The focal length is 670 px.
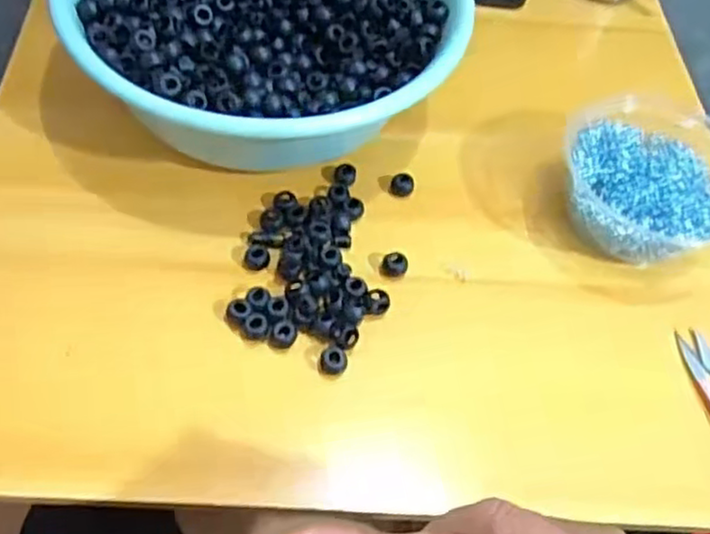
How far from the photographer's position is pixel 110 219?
0.46m

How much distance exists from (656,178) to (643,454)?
192 mm

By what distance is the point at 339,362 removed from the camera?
16.89 inches

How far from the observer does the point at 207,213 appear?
48.7 centimetres

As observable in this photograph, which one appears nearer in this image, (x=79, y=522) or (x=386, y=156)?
(x=79, y=522)

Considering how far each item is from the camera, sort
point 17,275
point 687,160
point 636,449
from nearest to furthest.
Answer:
1. point 17,275
2. point 636,449
3. point 687,160

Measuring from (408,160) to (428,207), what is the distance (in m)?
0.04

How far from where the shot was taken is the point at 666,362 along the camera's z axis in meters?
0.48

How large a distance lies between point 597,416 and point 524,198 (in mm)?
167

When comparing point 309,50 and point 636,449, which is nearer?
point 636,449

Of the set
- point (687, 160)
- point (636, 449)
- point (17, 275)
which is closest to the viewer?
point (17, 275)

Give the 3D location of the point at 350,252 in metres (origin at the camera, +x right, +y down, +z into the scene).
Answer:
(-0.005, -0.010, 0.481)

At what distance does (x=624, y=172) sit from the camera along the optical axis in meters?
0.51

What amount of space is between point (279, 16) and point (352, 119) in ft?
0.43

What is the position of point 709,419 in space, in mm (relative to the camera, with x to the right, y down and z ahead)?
(224, 97, 455)

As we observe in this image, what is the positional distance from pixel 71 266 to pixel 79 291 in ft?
0.06

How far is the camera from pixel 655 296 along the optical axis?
1.621 ft

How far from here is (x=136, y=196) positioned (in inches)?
18.89

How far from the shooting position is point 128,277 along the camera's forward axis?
444 mm

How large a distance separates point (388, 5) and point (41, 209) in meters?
0.29

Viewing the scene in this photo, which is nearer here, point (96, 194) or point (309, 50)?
point (96, 194)

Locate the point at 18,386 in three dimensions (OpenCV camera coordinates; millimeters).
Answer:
(-205, 73, 391)

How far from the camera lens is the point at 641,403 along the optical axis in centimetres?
46.6
